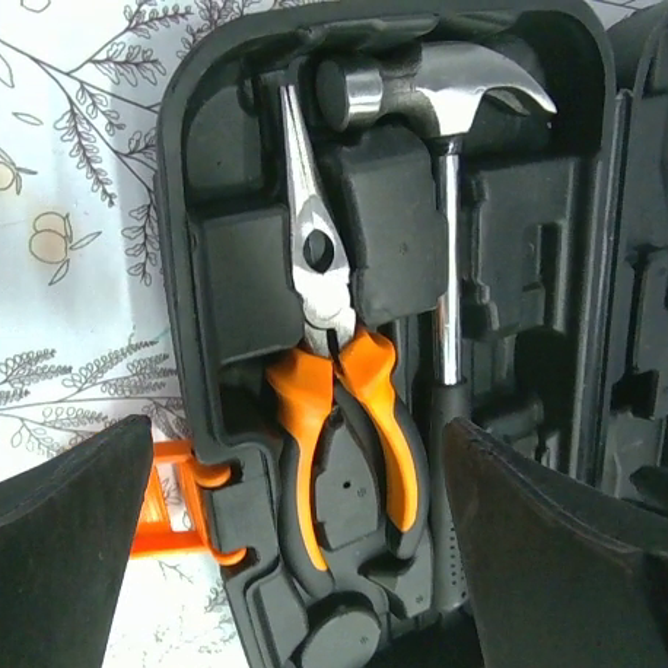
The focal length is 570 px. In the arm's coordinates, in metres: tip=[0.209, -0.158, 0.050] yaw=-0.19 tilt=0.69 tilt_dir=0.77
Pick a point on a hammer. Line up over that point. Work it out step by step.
Hammer: at (436, 83)
Where the gripper would land: (259, 395)
Offset right in the picture ≈ 0.051 m
Offset up in the picture ≈ 0.087 m
Picture right, in the arm's axes = (cos(yaw), sin(yaw)) = (cos(-0.19), sin(-0.19)) = (0.982, -0.189)
Picture up, in the arm's axes = (-sin(yaw), cos(yaw)) = (0.189, 0.982)
Move = offset right × picture right + offset up × picture up = 0.051 × (0.982, -0.189) + 0.087 × (0.189, 0.982) = (0.067, 0.076) m
Target = tip + move = (0.209, -0.158) + (0.067, 0.076) = (0.276, -0.082) m
Length of the move = √(0.067² + 0.076²) = 0.101 m
Lined up before the move (within 0.02 m)? 0.101 ≥ 0.02, so no
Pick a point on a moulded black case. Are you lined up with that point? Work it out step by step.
Moulded black case: at (536, 197)
Where the gripper would land: (259, 395)
Offset right in the picture ≈ 0.092 m
Offset up in the picture ≈ 0.056 m
Picture right, in the arm's axes = (cos(yaw), sin(yaw)) = (cos(-0.19), sin(-0.19)) = (0.982, -0.189)
Picture up, in the arm's axes = (-sin(yaw), cos(yaw)) = (0.189, 0.982)
Move = offset right × picture right + offset up × picture up = 0.092 × (0.982, -0.189) + 0.056 × (0.189, 0.982) = (0.101, 0.038) m
Target = tip + move = (0.209, -0.158) + (0.101, 0.038) = (0.310, -0.120) m
Length of the move = √(0.101² + 0.038²) = 0.108 m
Lined up (within 0.02 m)? 0.108 ≥ 0.02, so no
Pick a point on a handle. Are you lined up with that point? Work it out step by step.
Handle: at (368, 358)
Where the gripper would land: (259, 395)
Offset right in the picture ≈ 0.033 m
Offset up in the picture ≈ 0.009 m
Picture right, in the arm's axes = (cos(yaw), sin(yaw)) = (cos(-0.19), sin(-0.19)) = (0.982, -0.189)
Picture up, in the arm's axes = (-sin(yaw), cos(yaw)) = (0.189, 0.982)
Move = offset right × picture right + offset up × picture up = 0.033 × (0.982, -0.189) + 0.009 × (0.189, 0.982) = (0.034, 0.003) m
Target = tip + move = (0.209, -0.158) + (0.034, 0.003) = (0.243, -0.155) m
Length of the move = √(0.034² + 0.003²) = 0.034 m
Lined up (within 0.02 m)? 0.034 ≥ 0.02, so no
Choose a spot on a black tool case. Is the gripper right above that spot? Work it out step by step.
Black tool case: at (617, 244)
Where the gripper would land: (259, 395)
Offset right in the picture ≈ 0.130 m
Offset up in the picture ≈ 0.040 m
Picture right, in the arm's axes = (cos(yaw), sin(yaw)) = (cos(-0.19), sin(-0.19)) = (0.982, -0.189)
Picture up, in the arm's axes = (-sin(yaw), cos(yaw)) = (0.189, 0.982)
Move = offset right × picture right + offset up × picture up = 0.130 × (0.982, -0.189) + 0.040 × (0.189, 0.982) = (0.135, 0.015) m
Target = tip + move = (0.209, -0.158) + (0.135, 0.015) = (0.344, -0.143) m
Length of the move = √(0.135² + 0.015²) = 0.136 m
Lined up (within 0.02 m)? 0.136 ≥ 0.02, so no
